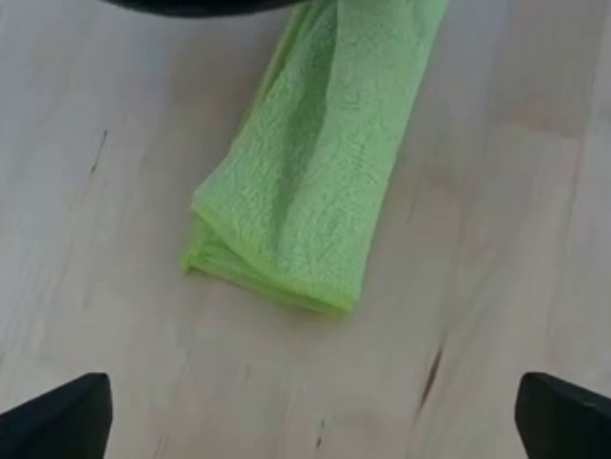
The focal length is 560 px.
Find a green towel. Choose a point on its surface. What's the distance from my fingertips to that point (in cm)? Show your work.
Where the fingertips would meet: at (311, 407), depth ≈ 11.0 cm
Green towel: at (286, 201), depth ≈ 21.4 cm
Forward = object depth - fingertip depth = 21.4 - 11.0 = 10.4 cm
Right of the fingertips ≈ 0.0 cm
Down from the fingertips ≈ -6.0 cm
Distance = √(forward² + right² + down²) = √(10.4² + 0.0² + (-6.0)²) = 12.0 cm
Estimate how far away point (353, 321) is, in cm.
22.6
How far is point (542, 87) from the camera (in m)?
0.256
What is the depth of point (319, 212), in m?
0.213
